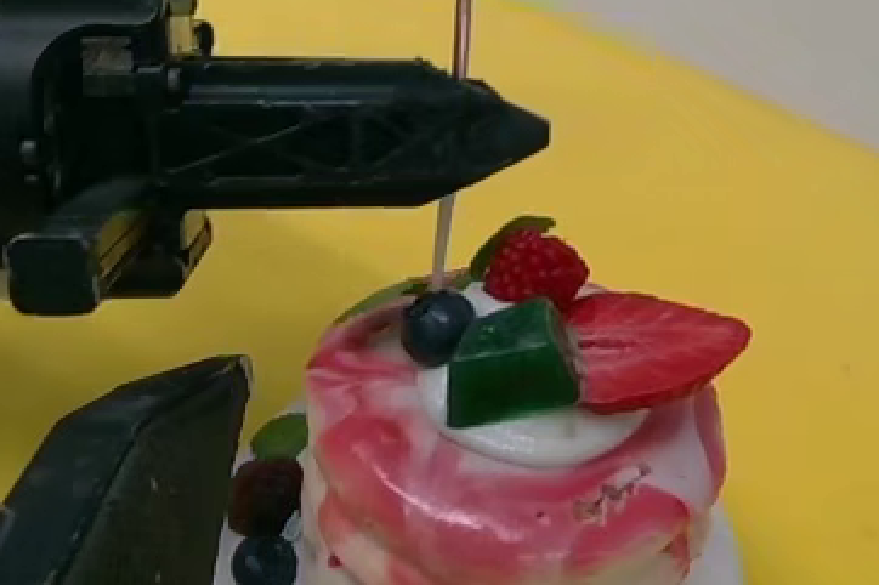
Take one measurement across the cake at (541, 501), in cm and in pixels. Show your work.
True span ≈ 7.7 cm
Opposite edges: (308, 434), (702, 548)
Apparent span = √((702 − 308)² + (548 − 434)²) = 410 px
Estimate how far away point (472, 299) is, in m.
0.18
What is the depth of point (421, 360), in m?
0.17
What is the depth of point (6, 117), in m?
0.15
